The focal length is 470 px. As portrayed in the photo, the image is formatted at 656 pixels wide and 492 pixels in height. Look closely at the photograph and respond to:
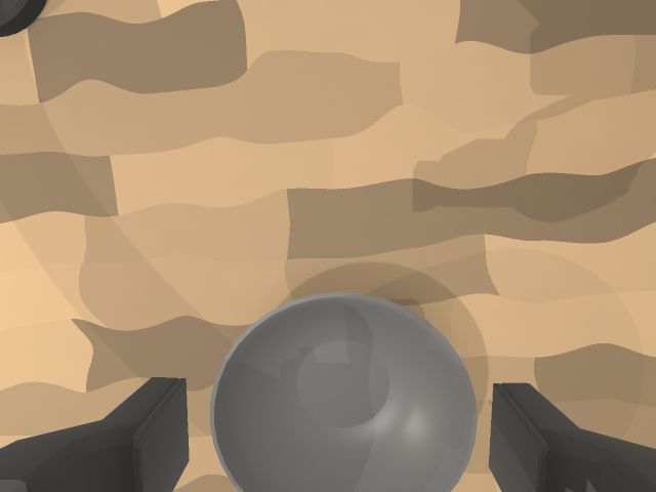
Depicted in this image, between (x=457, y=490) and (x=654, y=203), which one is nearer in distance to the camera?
(x=654, y=203)

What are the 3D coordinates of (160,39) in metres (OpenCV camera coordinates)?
(-0.123, -0.152, 0.342)

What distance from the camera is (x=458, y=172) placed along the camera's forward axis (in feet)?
1.141

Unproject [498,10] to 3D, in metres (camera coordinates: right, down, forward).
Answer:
(0.121, -0.166, 0.329)

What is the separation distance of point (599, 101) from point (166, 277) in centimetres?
35.0

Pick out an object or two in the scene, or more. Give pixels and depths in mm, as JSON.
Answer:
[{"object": "bowl", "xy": [342, 401], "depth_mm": 376}]

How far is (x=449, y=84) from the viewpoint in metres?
0.338

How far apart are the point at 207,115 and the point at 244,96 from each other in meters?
0.031

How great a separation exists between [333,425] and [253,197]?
195 mm

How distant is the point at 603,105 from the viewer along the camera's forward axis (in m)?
0.336

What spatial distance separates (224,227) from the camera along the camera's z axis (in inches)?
14.24

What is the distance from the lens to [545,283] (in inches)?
14.10

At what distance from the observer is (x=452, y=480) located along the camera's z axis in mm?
323

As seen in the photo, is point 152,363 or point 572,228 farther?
point 152,363

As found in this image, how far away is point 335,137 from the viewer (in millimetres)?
348

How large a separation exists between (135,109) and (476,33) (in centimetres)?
25.6

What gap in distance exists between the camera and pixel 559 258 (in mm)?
355
